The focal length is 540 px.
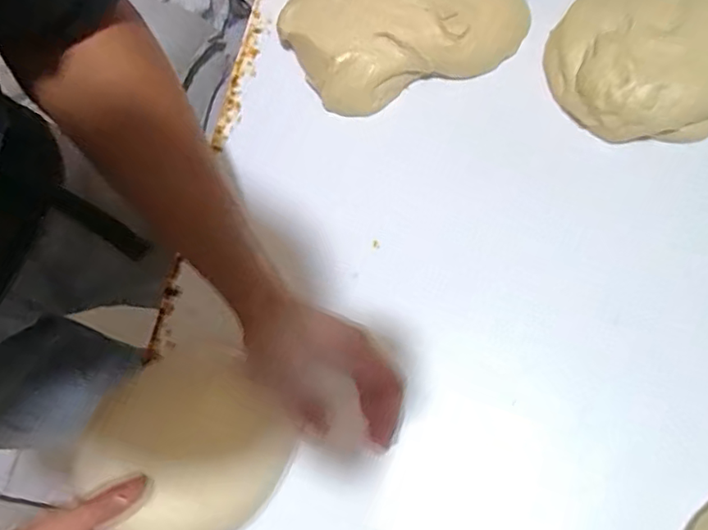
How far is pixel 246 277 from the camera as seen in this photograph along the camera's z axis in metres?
0.435

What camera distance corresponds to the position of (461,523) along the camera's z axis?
479 millimetres

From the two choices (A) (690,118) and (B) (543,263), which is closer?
(A) (690,118)

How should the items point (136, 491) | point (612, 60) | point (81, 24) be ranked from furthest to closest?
1. point (612, 60)
2. point (136, 491)
3. point (81, 24)

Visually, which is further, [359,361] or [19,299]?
[19,299]

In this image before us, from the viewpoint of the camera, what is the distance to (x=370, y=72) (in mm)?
553

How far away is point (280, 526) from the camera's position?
1.570ft

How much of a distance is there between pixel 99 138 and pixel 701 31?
52.8 centimetres

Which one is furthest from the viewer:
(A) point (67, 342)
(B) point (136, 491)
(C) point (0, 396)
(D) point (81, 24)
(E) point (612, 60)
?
(A) point (67, 342)

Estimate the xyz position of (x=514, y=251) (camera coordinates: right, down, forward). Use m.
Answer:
(0.196, -0.017, 0.635)

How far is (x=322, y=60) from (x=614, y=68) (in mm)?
290

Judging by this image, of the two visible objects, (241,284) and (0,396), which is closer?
(241,284)

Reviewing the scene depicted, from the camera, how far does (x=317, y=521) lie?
0.478 meters

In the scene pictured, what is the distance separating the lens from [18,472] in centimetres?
135.8

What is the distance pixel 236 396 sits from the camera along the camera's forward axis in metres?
0.442

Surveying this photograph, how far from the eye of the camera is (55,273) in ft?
1.846

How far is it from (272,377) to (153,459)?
0.334 ft

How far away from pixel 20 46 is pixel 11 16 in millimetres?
21

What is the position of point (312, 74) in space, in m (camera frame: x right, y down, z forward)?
(-0.041, -0.204, 0.586)

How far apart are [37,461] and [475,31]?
1.402 metres

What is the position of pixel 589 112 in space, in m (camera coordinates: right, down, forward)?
(0.231, -0.149, 0.508)

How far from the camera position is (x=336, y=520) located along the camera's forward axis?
0.476 metres

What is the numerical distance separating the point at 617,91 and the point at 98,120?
43.7cm
